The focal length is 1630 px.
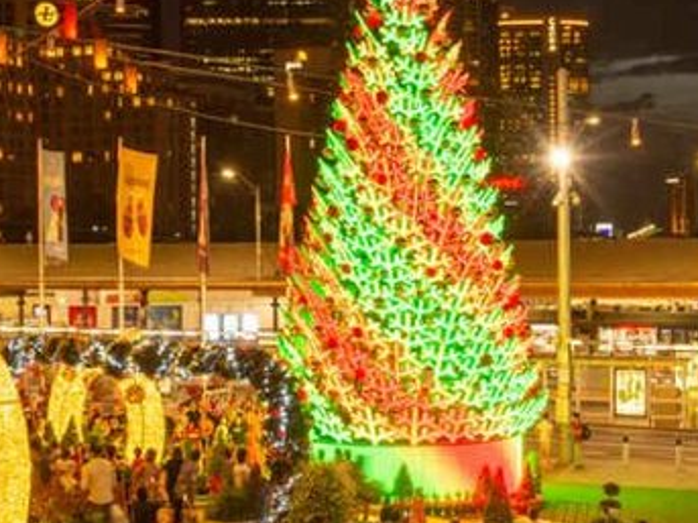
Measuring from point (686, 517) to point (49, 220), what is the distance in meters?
16.5

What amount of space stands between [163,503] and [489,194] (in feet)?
24.2

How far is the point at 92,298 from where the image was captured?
66350 millimetres

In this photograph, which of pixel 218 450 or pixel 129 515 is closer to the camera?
pixel 129 515

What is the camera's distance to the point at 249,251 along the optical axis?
5848cm

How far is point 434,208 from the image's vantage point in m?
25.7

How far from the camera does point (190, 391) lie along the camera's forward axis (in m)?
37.7

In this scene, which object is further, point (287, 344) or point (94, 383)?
point (94, 383)

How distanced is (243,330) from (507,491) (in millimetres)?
32602

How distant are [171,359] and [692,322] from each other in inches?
944

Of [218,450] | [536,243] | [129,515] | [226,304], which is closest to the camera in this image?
[129,515]

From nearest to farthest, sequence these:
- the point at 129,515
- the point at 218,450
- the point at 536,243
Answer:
the point at 129,515 < the point at 218,450 < the point at 536,243

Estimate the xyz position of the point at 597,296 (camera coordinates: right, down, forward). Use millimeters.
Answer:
(8475, 1182, 55263)

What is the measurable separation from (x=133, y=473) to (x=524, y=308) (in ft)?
22.9

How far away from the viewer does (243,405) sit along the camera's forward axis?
33.4 meters

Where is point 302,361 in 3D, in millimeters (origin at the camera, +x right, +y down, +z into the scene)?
(-762, 1632, 26668)

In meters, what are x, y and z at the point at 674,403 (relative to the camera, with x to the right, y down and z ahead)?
(8.66, 3.79, 43.00)

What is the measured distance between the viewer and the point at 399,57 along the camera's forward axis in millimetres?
26271

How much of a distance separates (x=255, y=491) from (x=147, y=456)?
2.40 meters

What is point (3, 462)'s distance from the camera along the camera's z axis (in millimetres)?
18005

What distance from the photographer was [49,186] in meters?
37.6

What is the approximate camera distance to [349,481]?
2209cm
